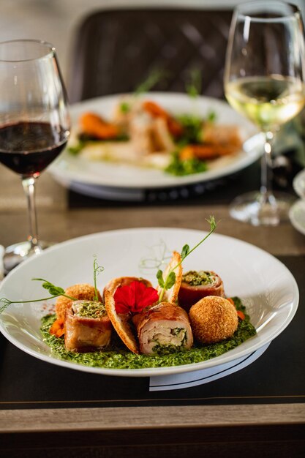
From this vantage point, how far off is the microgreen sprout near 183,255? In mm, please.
844
